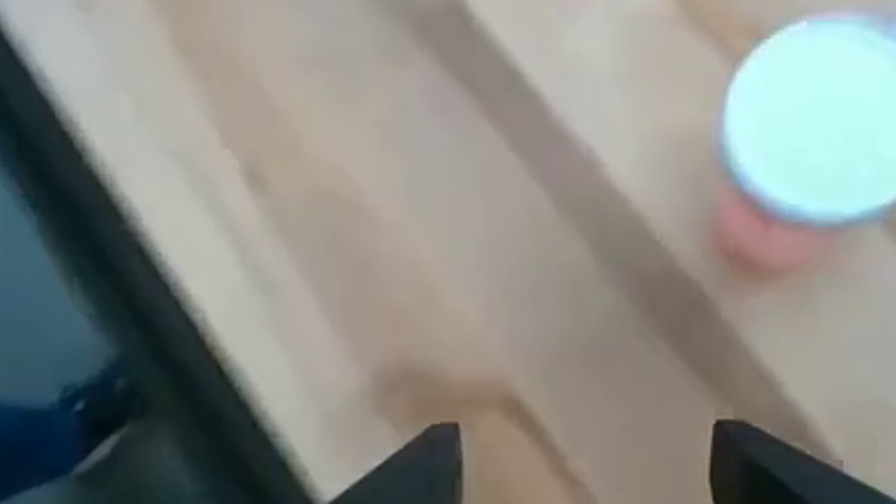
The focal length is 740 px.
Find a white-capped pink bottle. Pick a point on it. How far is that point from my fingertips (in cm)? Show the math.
Where the fingertips would meet: pixel (602, 449), depth ≈ 10.9 cm
White-capped pink bottle: pixel (830, 131), depth ≈ 9.1 cm
Forward = object depth - fingertip depth = 9.1 - 10.9 = -1.8 cm
Right of the fingertips ≈ 2.6 cm
Down from the fingertips ≈ -4.2 cm
Distance = √(forward² + right² + down²) = √((-1.8)² + 2.6² + (-4.2)²) = 5.3 cm
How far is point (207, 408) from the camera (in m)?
0.171
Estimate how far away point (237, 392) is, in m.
0.171
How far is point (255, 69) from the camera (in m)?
0.176
